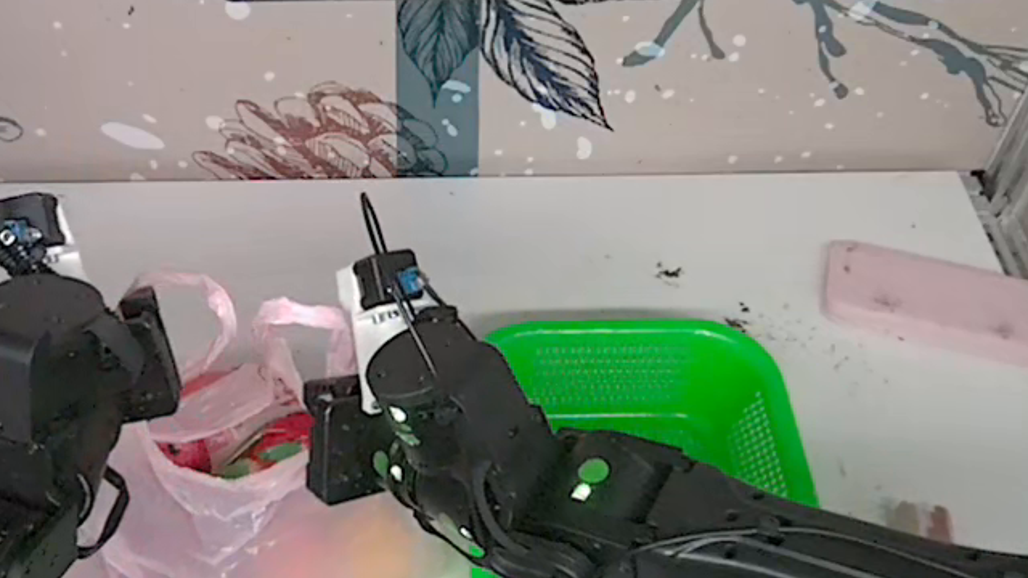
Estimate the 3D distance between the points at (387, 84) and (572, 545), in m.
0.73
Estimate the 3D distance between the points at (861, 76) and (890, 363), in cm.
30.6
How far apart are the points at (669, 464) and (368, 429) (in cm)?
18.6
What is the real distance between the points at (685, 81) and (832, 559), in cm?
78.3
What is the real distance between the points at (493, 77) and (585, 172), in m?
0.16
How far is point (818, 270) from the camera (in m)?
1.17
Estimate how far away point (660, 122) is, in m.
1.25
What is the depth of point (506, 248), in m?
1.20
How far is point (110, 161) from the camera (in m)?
1.25
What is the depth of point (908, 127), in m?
1.24
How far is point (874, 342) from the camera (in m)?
1.12
